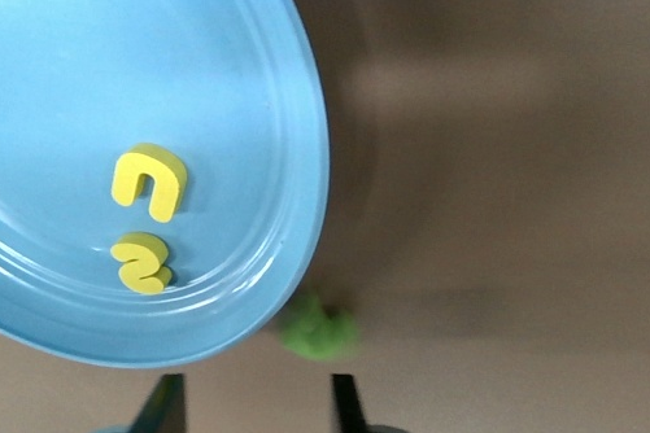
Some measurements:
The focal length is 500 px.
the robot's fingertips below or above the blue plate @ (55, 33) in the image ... below
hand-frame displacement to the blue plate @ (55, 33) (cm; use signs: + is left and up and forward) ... [+6.3, +11.8, +0.3]
